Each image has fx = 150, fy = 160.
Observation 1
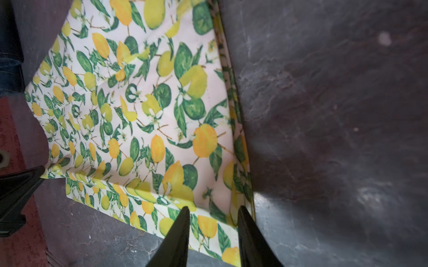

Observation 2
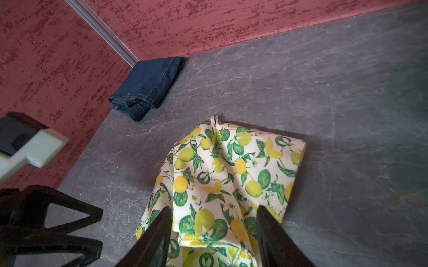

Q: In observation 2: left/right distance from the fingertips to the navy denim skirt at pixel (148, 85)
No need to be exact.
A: Close to 18 centimeters left.
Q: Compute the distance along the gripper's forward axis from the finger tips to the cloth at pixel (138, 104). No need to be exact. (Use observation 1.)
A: 8 centimeters along the approach axis.
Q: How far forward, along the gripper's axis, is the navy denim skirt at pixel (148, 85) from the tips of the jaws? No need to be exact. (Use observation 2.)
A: 39 centimeters in the pointing direction.
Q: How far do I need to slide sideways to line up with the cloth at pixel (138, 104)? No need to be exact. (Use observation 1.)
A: 7 centimeters left, roughly.
